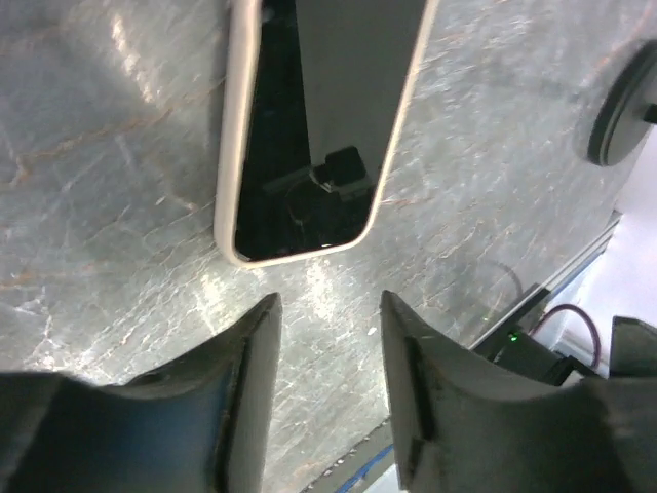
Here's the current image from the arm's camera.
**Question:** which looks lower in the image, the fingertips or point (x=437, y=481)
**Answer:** point (x=437, y=481)

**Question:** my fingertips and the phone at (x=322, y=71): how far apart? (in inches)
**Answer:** 3.1

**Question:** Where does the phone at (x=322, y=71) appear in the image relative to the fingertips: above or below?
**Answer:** above

